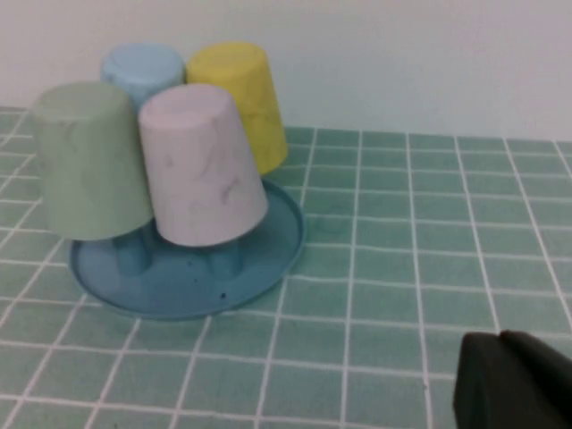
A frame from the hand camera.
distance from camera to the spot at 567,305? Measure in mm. 364 mm, roughly.
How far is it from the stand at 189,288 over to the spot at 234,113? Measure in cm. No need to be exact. About 14 cm.
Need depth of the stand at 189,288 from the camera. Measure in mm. Around 383 mm.
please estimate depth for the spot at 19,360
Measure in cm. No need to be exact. Depth: 33 cm.
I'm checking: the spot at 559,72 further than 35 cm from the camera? yep
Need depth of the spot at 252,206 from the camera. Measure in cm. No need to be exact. Depth: 34 cm.
